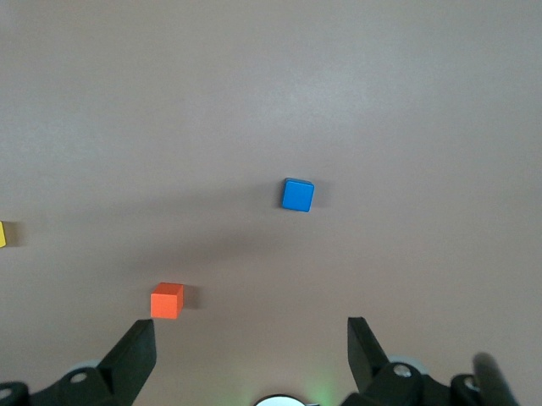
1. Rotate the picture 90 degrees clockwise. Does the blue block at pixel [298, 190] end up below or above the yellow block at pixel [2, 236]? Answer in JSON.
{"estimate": "below"}
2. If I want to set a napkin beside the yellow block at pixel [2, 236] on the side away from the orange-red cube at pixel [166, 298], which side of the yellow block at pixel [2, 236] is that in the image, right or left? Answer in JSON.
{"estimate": "left"}
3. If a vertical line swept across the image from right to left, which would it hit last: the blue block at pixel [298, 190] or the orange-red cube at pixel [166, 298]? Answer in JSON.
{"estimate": "the orange-red cube"}
